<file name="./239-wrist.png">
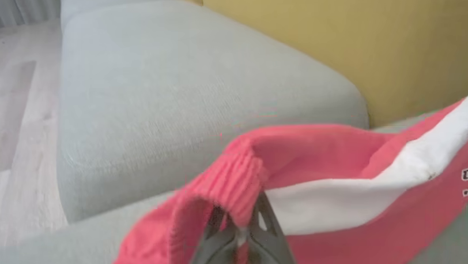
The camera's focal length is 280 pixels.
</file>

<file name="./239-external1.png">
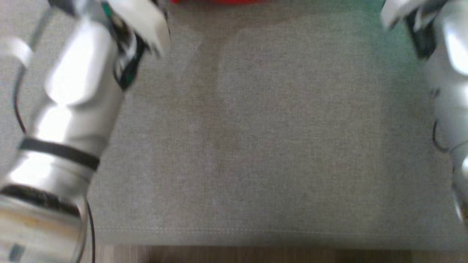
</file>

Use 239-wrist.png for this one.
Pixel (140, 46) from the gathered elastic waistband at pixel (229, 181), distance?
677 mm

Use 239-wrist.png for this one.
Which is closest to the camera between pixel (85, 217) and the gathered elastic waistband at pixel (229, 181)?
the gathered elastic waistband at pixel (229, 181)

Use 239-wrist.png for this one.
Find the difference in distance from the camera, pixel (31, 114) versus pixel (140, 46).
567 mm

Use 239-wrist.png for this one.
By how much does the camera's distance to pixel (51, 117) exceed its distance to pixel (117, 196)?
838 mm

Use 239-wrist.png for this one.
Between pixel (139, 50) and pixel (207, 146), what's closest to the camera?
pixel (207, 146)

